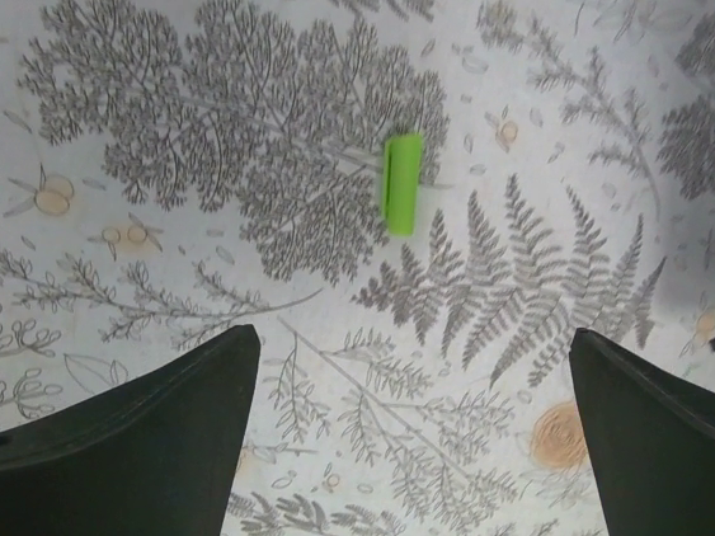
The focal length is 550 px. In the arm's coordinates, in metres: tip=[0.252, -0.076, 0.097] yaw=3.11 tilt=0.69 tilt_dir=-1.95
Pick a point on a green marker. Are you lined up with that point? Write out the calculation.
Green marker: pixel (404, 146)
Spot straight below the gripper: (361, 267)
Error right in the picture ~ 0.016 m
Error up in the picture ~ 0.052 m
Picture right, in the arm's axes = (cos(yaw), sin(yaw)) = (cos(3.11), sin(3.11)) = (-1.000, 0.032)
Picture up, in the arm's axes = (-sin(yaw), cos(yaw)) = (-0.032, -1.000)
Move = error right * picture right + error up * picture up = 0.016 * (-1.000, 0.032) + 0.052 * (-0.032, -1.000) = (-0.018, -0.051) m
Target = tip + move = (0.252, -0.076) + (-0.018, -0.051) = (0.234, -0.127) m
Length of the move = sqrt((-0.018)**2 + (-0.051)**2) = 0.054 m
Lined up (within 0.02 m)? 0.054 >= 0.02, so no
